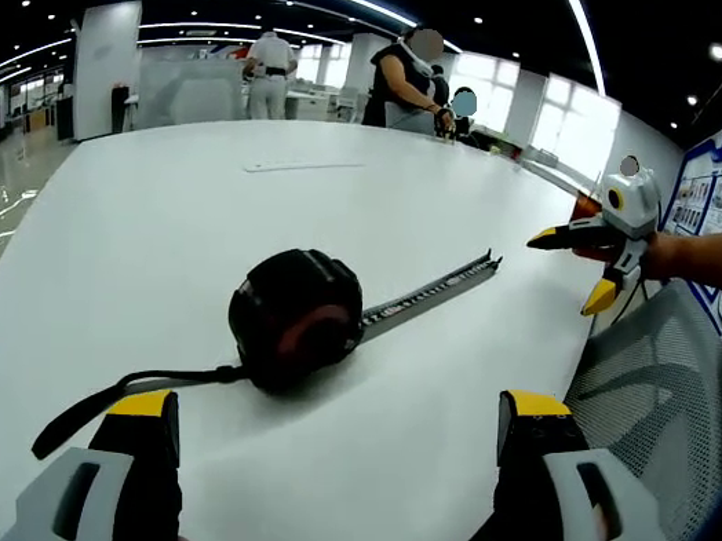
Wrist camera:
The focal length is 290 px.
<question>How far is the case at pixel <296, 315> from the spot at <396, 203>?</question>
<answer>41.6 centimetres</answer>
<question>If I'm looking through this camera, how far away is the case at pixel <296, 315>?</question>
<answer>15.1 centimetres</answer>
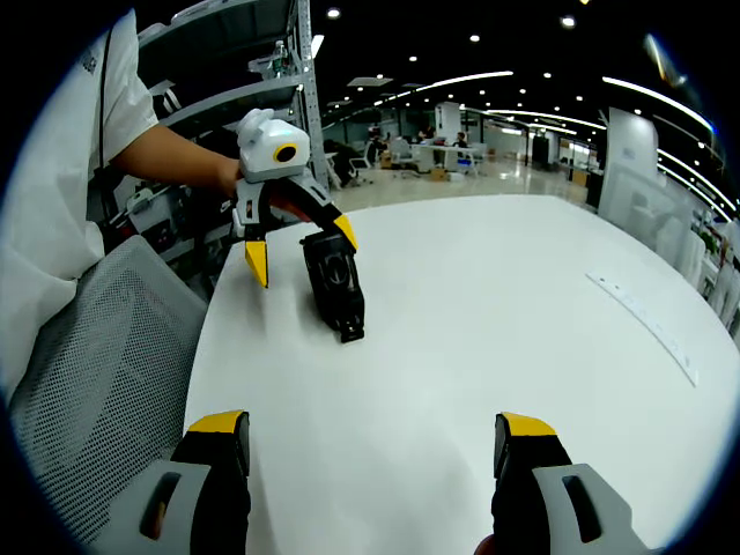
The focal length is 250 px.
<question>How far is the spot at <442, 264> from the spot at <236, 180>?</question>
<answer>30.1 centimetres</answer>
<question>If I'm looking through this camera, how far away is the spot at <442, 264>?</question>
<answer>34.2 centimetres</answer>
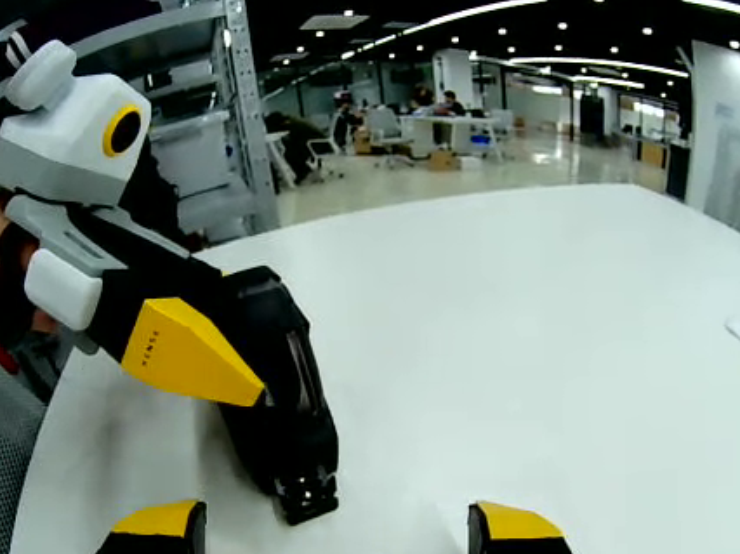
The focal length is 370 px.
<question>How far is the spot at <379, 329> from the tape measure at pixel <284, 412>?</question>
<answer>13.3 centimetres</answer>
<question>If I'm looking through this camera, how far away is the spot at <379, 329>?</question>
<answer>26.4 centimetres</answer>
